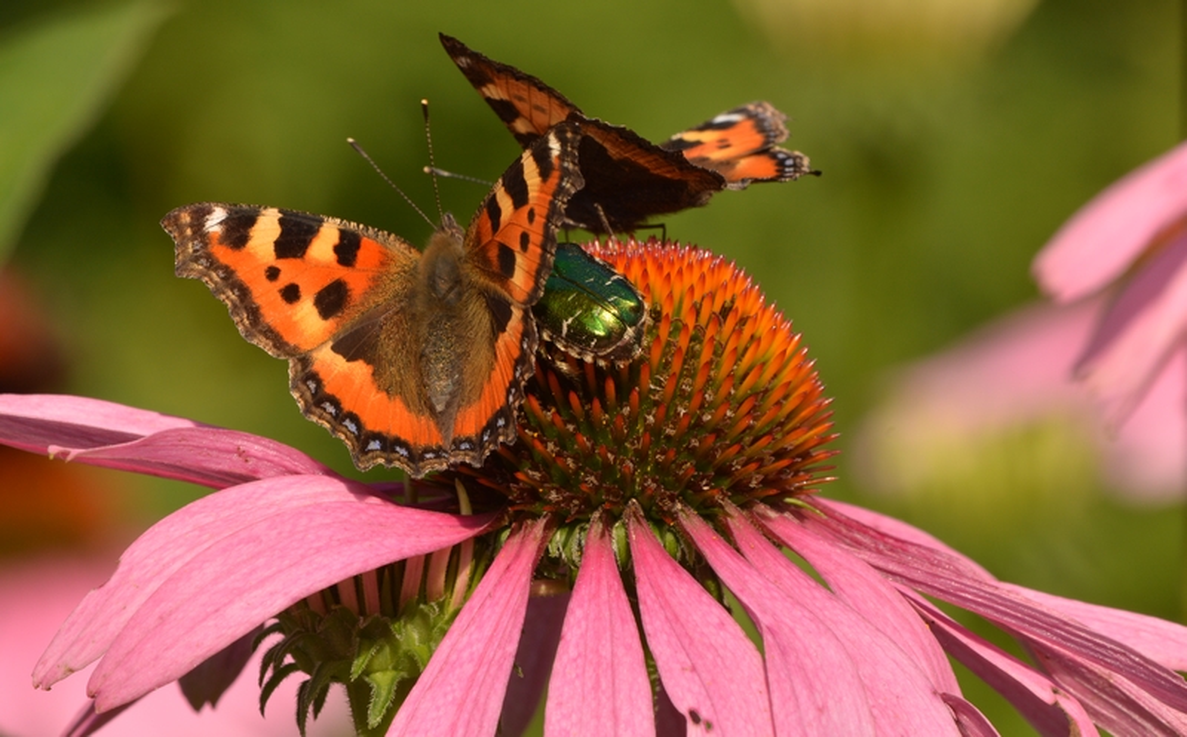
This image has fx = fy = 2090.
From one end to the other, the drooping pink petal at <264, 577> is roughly 4.3 cm.
